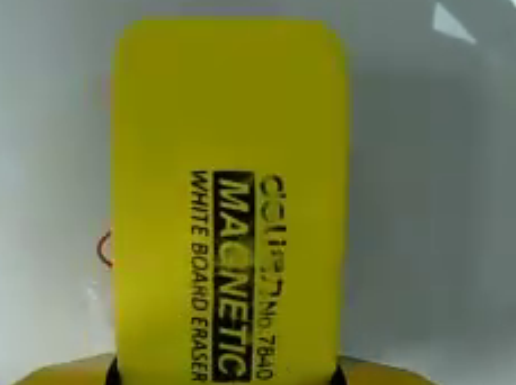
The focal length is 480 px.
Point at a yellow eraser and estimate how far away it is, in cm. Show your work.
Location: (230, 106)
Edge pixels: (118, 254), (341, 254)
Size in the image = 341 - 118 = 223 px
True size ≈ 4.2 cm
Depth = focal length * true size / size in the image = 480 * 4.2 / 223 = 9.0 cm
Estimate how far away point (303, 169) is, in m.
0.086
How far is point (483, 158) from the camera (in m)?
0.140
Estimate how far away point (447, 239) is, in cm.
13.8
